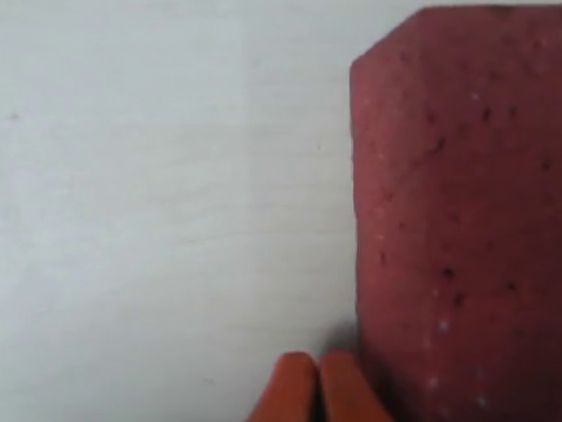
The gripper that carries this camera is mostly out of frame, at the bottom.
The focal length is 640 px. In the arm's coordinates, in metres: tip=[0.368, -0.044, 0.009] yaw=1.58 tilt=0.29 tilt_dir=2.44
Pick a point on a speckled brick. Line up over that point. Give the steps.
Speckled brick: pixel (540, 145)
Going straight down, the gripper lands at: (302, 371)
Offset right in the picture ≈ 0.026 m
Offset up in the picture ≈ 0.048 m
Picture right, in the arm's axes = (cos(yaw), sin(yaw)) = (cos(1.58), sin(1.58)) = (-0.009, 1.000)
Picture up, in the arm's axes = (-sin(yaw), cos(yaw)) = (-1.000, -0.009)
Move = offset right · picture right + offset up · picture up = 0.026 · (-0.009, 1.000) + 0.048 · (-1.000, -0.009) = (-0.048, 0.026) m
Goal = tip + move = (0.368, -0.044) + (-0.048, 0.026) = (0.320, -0.018) m
Distance to move = √((-0.048)² + 0.026²) = 0.055 m
Lined up to begin with (within 0.02 m)? 0.055 ≥ 0.02, so no
